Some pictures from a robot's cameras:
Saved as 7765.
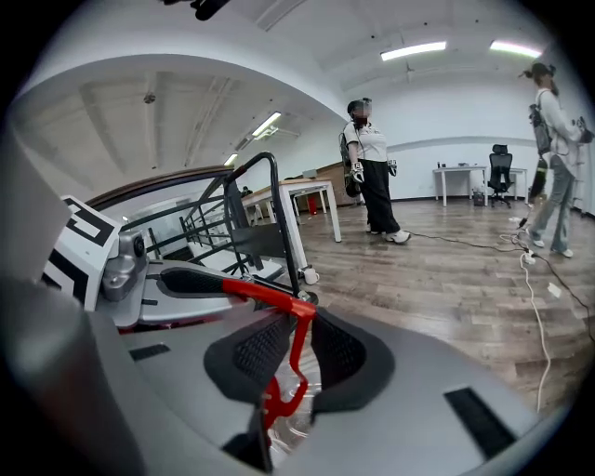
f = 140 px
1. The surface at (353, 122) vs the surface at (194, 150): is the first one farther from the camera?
no
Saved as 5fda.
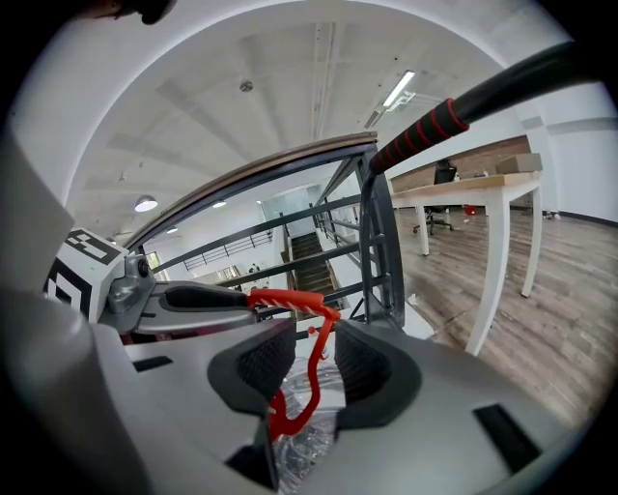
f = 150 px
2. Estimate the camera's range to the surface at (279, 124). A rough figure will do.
I'd say 3.4 m.
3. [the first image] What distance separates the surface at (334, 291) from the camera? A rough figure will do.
I'd say 0.9 m.
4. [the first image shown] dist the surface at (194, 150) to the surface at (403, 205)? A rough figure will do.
approx 6.5 m
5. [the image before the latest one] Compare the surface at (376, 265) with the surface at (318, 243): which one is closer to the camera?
It looks like the surface at (376, 265) is nearer.
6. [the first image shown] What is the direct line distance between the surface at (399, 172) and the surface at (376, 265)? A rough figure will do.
Around 3.3 m, point to point.
